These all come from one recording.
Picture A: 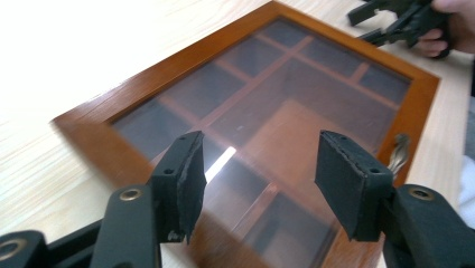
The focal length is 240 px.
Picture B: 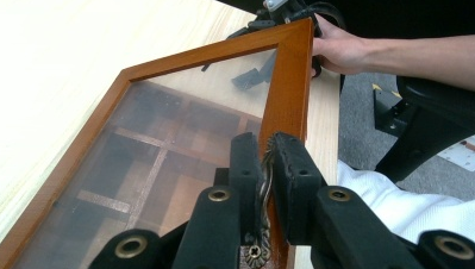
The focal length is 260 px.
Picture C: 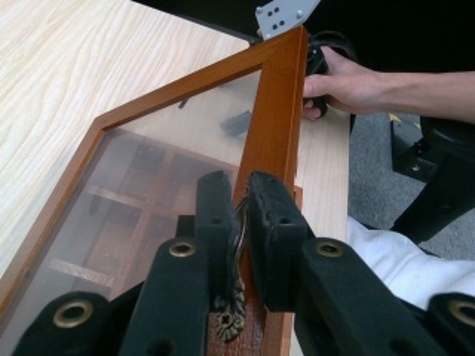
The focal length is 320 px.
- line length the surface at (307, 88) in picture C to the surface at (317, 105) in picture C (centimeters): 7.5
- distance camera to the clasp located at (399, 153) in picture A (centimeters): 17.0
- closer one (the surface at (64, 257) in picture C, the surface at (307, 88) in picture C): surface at (64, 257) in picture C
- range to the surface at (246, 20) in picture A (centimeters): 26.0
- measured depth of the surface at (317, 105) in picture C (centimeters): 40.8
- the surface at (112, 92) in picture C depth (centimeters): 37.5
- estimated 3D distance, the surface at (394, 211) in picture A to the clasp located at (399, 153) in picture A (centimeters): 12.4
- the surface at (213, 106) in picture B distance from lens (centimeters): 22.0
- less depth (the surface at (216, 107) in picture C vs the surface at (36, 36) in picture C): surface at (216, 107) in picture C
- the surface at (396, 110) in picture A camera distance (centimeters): 21.0
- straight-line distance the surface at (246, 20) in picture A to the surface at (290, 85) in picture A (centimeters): 9.8
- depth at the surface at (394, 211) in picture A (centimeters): 6.7
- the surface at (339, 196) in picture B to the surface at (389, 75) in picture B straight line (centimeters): 179.0
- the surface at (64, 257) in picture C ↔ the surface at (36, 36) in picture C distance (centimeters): 32.1
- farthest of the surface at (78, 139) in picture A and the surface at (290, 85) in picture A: surface at (290, 85) in picture A
